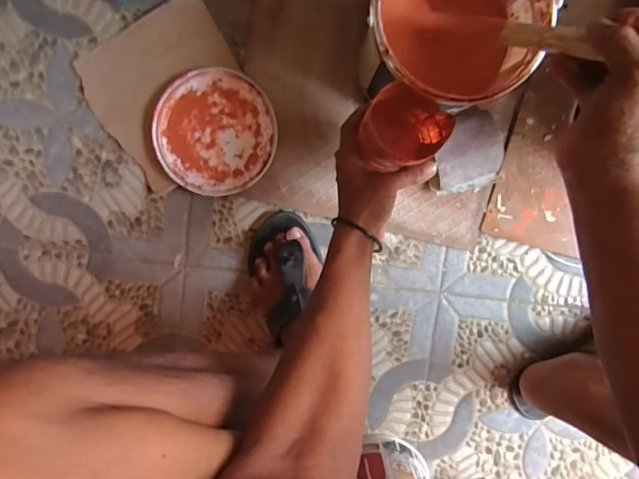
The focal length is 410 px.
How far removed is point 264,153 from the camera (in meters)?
0.582

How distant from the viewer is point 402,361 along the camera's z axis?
0.647 m

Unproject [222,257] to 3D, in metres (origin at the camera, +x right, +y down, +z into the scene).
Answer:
(-0.148, 0.027, 0.623)

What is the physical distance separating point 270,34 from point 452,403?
0.629 metres

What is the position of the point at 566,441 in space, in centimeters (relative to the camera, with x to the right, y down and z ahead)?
(40.1, 32.8, 66.2)

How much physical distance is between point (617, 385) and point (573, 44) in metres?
0.285

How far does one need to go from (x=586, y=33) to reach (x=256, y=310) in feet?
1.686

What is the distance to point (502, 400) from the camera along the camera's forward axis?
2.144 ft

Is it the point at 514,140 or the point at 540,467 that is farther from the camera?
the point at 540,467

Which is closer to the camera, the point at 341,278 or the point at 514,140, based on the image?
the point at 341,278

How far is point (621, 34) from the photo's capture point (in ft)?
1.006

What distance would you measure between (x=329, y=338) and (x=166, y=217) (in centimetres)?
37.2

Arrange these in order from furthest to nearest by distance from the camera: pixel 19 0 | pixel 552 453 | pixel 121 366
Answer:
pixel 552 453, pixel 19 0, pixel 121 366

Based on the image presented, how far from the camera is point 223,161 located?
1.929 feet

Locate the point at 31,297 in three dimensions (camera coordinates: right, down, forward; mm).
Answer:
(-443, 89, 627)

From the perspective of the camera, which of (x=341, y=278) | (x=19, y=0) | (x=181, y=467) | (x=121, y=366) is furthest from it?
(x=19, y=0)

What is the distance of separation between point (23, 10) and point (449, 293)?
74.8 cm

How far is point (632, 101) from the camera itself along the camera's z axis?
29.8 cm

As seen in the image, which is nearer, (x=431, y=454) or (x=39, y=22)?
(x=39, y=22)

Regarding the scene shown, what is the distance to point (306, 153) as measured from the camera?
1.957ft

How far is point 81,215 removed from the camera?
0.609m

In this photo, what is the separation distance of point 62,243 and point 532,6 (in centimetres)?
69.5

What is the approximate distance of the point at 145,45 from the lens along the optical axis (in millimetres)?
571
